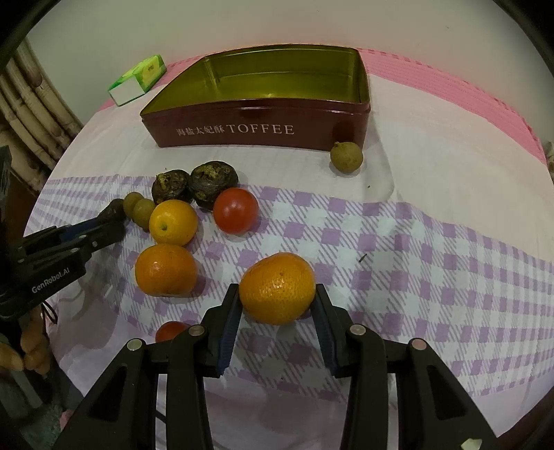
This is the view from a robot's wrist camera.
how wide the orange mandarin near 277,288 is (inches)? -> I'd estimate 1.6in.
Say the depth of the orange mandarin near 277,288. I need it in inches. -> 3.8in or so.
